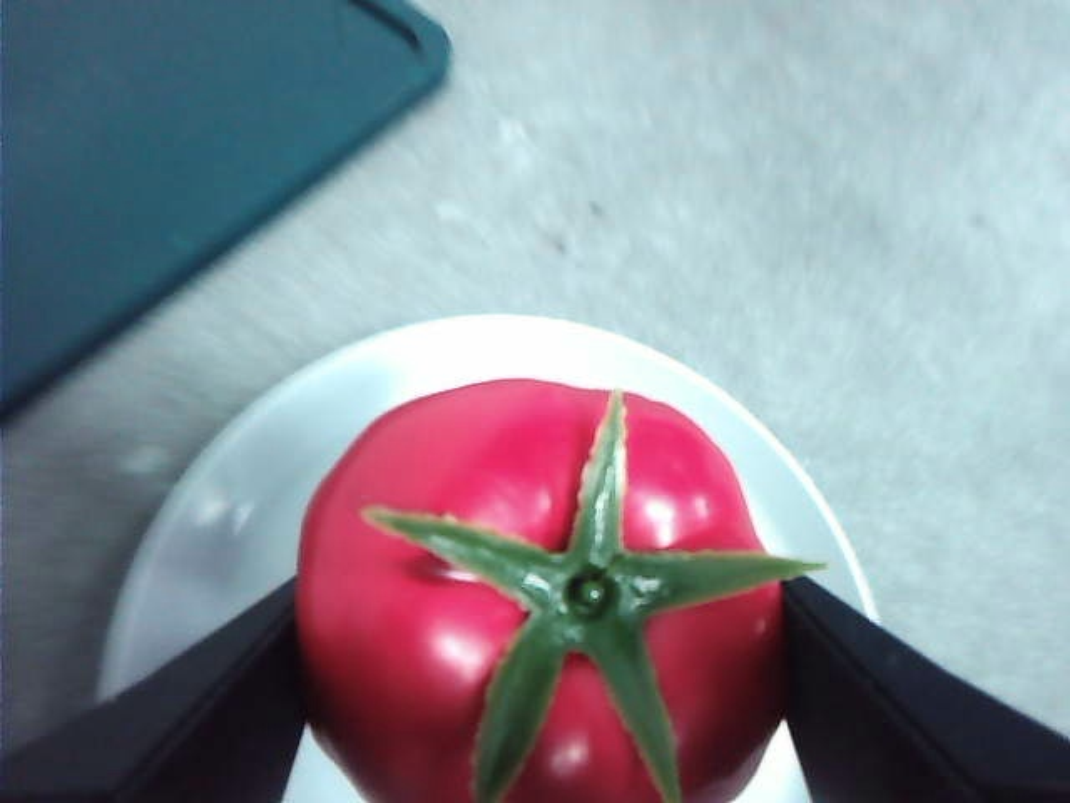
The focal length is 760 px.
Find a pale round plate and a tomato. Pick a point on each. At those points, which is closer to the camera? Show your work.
Pale round plate: pixel (218, 551), depth ≈ 19.1 cm
Tomato: pixel (637, 693), depth ≈ 8.5 cm
Depths: 8.5 < 19.1
Answer: tomato
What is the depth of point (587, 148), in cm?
29.6
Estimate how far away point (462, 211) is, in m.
0.269
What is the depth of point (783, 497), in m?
0.225
